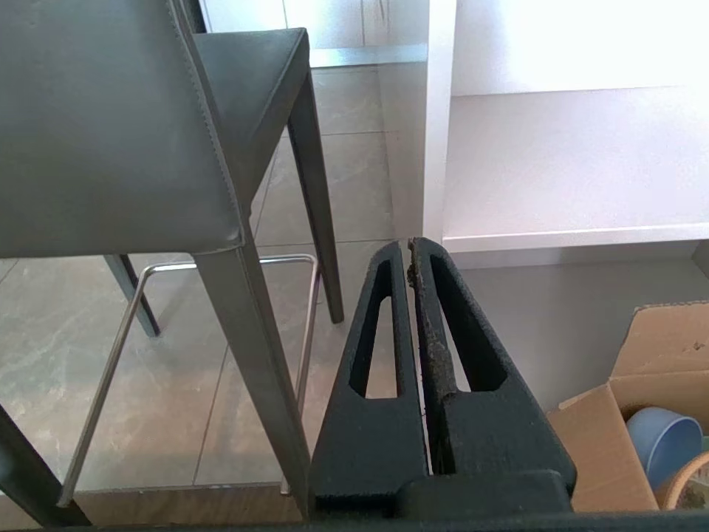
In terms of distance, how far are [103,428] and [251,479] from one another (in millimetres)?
295

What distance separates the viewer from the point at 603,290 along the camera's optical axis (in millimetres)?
800

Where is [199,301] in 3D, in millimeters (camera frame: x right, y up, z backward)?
(-335, -79, -1037)

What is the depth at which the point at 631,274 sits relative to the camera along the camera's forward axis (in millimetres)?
820

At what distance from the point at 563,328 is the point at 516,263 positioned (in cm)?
15.9

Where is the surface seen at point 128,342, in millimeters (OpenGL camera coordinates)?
(-455, -155, -969)

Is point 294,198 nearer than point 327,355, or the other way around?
point 327,355

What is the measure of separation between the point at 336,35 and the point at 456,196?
167.1cm

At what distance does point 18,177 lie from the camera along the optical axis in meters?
0.315

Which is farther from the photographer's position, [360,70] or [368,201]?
[360,70]

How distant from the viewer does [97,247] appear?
1.151 feet

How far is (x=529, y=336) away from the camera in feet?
2.441

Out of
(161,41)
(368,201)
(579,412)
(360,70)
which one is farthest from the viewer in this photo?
(360,70)

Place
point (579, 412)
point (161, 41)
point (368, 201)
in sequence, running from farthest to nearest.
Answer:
point (368, 201)
point (579, 412)
point (161, 41)

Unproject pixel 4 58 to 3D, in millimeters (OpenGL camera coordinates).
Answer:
(-192, 114, -265)

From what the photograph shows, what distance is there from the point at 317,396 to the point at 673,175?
2.069 ft

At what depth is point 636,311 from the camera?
488 mm

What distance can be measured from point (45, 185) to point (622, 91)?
63.9 centimetres

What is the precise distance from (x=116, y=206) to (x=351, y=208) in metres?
0.937

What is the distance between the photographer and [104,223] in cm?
33.7

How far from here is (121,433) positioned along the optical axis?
819mm

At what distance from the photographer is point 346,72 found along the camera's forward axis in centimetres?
188.1

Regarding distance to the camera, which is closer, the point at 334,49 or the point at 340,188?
the point at 340,188
